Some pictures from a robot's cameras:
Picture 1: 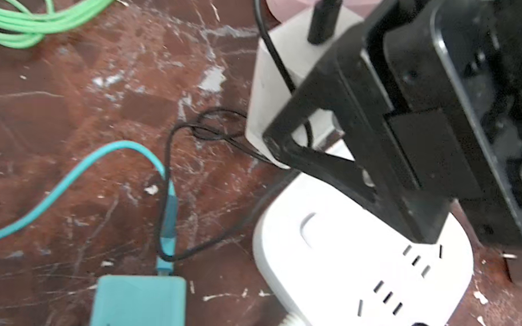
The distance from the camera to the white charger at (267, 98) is 17 cm.
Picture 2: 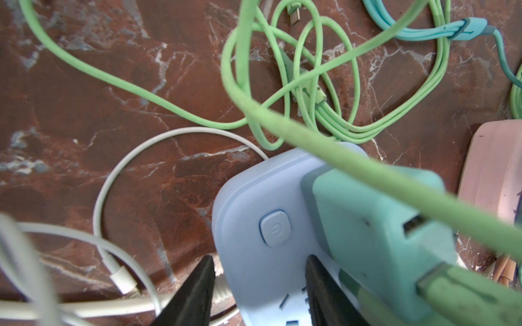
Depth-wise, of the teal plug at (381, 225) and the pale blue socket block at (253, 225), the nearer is the teal plug.
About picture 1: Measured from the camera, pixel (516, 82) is 10 cm away.
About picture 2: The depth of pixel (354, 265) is 7 cm.
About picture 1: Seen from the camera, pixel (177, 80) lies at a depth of 24 cm.
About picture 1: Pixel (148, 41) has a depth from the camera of 25 cm.
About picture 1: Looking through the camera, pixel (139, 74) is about 24 cm away.
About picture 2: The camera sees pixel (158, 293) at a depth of 11 cm.
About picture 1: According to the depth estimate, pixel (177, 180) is 22 cm from the camera.
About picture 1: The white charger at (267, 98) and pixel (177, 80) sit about 9 cm from each other.
